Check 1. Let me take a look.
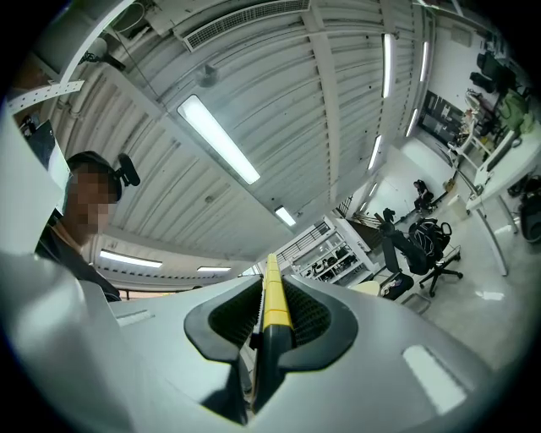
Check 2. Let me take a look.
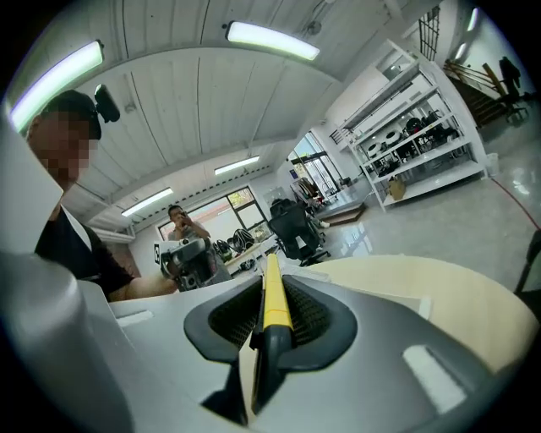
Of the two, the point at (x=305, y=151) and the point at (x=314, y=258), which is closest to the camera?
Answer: the point at (x=314, y=258)
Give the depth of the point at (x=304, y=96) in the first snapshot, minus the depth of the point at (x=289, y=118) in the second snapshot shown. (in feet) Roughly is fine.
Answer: -4 ft
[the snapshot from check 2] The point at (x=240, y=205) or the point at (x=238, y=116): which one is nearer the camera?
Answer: the point at (x=238, y=116)
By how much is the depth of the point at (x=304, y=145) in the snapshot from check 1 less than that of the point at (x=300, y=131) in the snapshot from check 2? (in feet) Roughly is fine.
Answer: 4 ft
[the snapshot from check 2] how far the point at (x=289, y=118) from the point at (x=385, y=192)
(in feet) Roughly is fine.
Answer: 9 ft
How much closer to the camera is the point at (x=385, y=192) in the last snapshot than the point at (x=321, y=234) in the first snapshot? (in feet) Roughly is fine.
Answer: 26 ft
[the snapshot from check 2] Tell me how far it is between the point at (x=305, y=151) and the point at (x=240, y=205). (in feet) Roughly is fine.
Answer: 13 ft
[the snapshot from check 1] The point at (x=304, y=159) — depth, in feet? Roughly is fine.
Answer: 8 ft
